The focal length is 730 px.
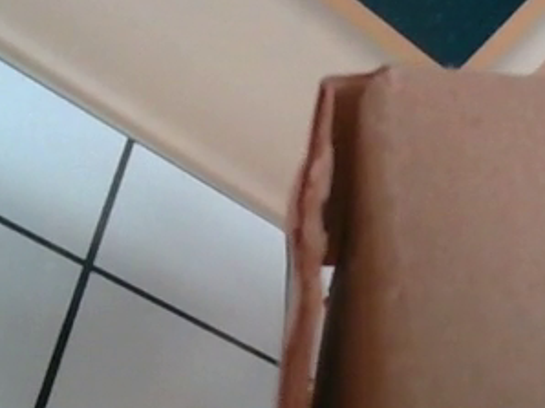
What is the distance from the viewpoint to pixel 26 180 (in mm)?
301

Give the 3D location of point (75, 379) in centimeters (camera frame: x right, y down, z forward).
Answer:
(-6.8, 6.1, 24.7)

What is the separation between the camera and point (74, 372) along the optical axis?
248 mm

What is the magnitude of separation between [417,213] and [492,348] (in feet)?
0.049

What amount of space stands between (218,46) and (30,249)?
157 millimetres

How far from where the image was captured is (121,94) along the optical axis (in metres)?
0.387

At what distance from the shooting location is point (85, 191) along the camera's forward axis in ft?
1.049

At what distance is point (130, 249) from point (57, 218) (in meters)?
0.034

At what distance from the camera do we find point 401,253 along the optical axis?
0.065m

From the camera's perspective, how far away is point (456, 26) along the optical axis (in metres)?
0.372

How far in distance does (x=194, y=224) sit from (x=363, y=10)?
0.442 ft

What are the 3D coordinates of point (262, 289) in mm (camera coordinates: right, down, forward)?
(-5, 42, 350)

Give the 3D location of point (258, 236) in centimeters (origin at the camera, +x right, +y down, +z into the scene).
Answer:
(-0.7, 1.8, 38.0)

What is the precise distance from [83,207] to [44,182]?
0.019 m

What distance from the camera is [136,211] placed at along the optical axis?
0.331 m

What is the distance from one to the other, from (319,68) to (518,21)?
10.2cm

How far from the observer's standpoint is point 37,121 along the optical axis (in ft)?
1.091

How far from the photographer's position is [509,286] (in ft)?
0.208
